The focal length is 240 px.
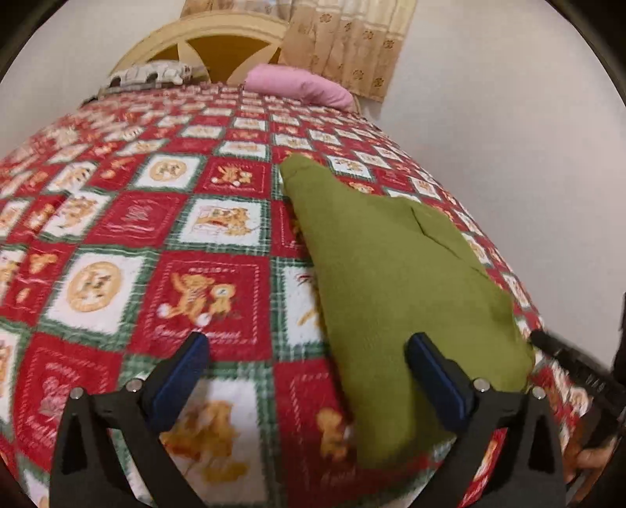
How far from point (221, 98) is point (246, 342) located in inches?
35.08

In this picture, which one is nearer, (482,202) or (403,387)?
(403,387)

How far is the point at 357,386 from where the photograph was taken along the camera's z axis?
11.2cm

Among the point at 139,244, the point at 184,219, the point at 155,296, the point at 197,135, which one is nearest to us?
the point at 155,296

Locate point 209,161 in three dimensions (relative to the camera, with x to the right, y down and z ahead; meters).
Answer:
(-0.135, -0.149, 0.295)

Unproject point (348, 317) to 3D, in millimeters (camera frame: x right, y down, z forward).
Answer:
(25, 29, 137)

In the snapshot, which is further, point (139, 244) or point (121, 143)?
point (121, 143)

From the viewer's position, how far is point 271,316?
161 millimetres

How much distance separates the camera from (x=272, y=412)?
0.115 meters

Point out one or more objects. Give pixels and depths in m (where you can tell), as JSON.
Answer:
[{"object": "pink pillow", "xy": [301, 84], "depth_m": 0.854}, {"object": "red patchwork bedspread", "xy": [156, 234], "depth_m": 0.180}, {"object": "small olive-green knit sweater", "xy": [391, 273]}, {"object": "wall", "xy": [509, 117]}, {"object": "patterned pillow", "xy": [150, 74]}, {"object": "wooden headboard", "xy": [219, 43]}]

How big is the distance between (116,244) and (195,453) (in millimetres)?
173

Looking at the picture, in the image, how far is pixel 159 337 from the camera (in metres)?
0.125

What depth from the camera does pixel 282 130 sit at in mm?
487

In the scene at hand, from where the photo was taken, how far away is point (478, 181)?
113.5 centimetres

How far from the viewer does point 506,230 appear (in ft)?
3.179

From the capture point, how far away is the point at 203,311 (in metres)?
0.147

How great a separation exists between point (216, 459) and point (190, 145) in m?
0.405

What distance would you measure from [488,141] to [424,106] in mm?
661
